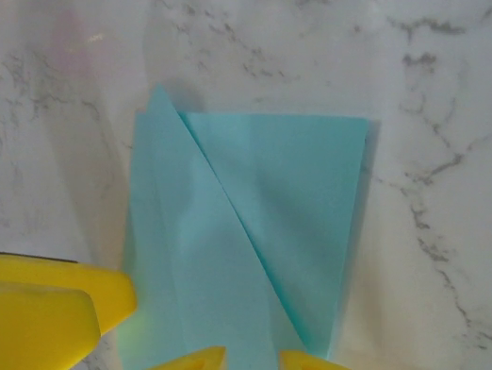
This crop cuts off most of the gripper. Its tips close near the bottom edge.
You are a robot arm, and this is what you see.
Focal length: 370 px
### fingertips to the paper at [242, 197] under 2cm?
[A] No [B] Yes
A

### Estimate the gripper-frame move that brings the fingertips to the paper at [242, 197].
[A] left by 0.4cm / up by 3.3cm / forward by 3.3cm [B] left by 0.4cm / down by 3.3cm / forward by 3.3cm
A

